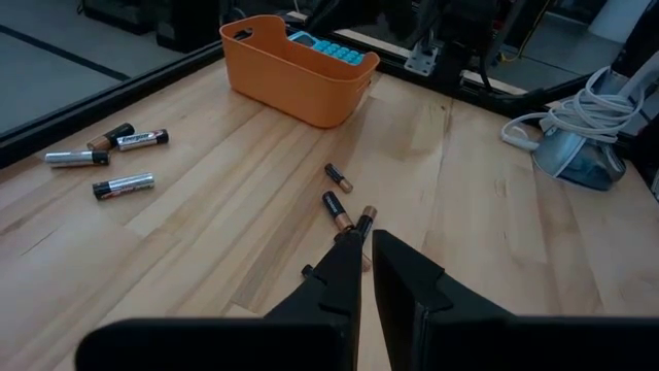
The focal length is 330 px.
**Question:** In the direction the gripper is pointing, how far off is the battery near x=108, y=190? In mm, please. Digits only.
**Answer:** 182

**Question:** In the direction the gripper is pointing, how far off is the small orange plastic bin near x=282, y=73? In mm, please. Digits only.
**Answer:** 350

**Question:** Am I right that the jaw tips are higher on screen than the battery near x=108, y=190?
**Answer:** no

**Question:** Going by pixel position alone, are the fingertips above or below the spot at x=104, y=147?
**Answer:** below

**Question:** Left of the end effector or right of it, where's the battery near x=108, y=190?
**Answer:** left

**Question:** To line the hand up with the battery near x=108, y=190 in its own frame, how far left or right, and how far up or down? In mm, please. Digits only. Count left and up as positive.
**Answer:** (+211, -48)

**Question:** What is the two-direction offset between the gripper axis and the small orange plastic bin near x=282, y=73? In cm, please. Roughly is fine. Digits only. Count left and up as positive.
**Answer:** (+7, +5)

